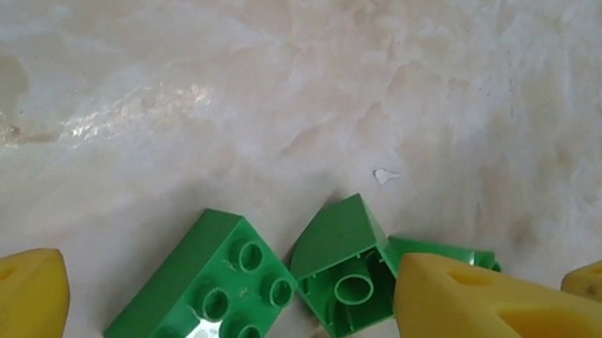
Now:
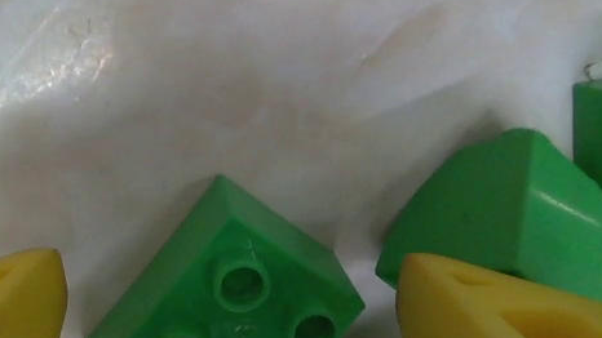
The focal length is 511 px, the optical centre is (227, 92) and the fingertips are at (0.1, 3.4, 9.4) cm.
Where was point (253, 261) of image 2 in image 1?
[258, 242]
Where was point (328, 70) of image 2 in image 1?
[267, 152]
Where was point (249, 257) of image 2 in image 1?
[256, 239]
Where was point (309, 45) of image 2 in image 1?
[260, 136]
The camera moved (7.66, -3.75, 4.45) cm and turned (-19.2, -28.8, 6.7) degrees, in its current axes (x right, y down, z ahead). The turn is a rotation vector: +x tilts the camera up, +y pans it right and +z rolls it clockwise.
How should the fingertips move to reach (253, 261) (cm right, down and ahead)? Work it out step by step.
Match in image 1: (258, 242)
Lens distortion: small
Corrected for the turn = (258, 242) rotated by (19.2, 28.8, -6.7) degrees = (554, 52)
Shift in x = 554 - 253 = 301 px
Pixels from centre = 554 - 227 = 327 px
Depth = (focal length * move right - pixels from centre * move ahead) / shift = (511 * 7.66 - 327 * 4.45) / 301 = (3914.26 - 1455.15) / 301 = 2459.11 / 301 = 8.2 cm
Right of the camera = (x - centre x) * depth / focal length = (253 - 227) * 8.2 / 511 = 0.4 cm
Down from the camera = (y - centre y) * depth / focal length = (261 - 92) * 8.2 / 511 = 2.7 cm
From the fingertips = (right, down, depth) - fingertips = (0.4, 2.7, 8.2) - (0.1, 3.4, 9.4) = (0.3, -0.7, -1.2) cm
If I closed now, would that point be between the fingertips? maybe
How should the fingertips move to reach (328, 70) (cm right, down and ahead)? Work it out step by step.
Match in image 1: (267, 152)
Lens distortion: small
Corrected for the turn = (267, 152) rotated by (19.2, 28.8, -6.7) degrees = (566, -55)
Shift in x = 566 - 328 = 238 px
Pixels from centre = 566 - 227 = 339 px
Depth = (focal length * move right - pixels from centre * move ahead) / shift = (511 * 7.66 - 339 * 4.45) / 238 = (3914.26 - 1508.55) / 238 = 2405.71 / 238 = 10.1 cm
Right of the camera = (x - centre x) * depth / focal length = (328 - 227) * 10.1 / 511 = 2.0 cm
Down from the camera = (y - centre y) * depth / focal length = (70 - 92) * 10.1 / 511 = -0.4 cm
From the fingertips = (right, down, depth) - fingertips = (2.0, -0.4, 10.1) - (0.1, 3.4, 9.4) = (1.9, -3.8, 0.7) cm
If I closed now, would that point be between the fingertips? no
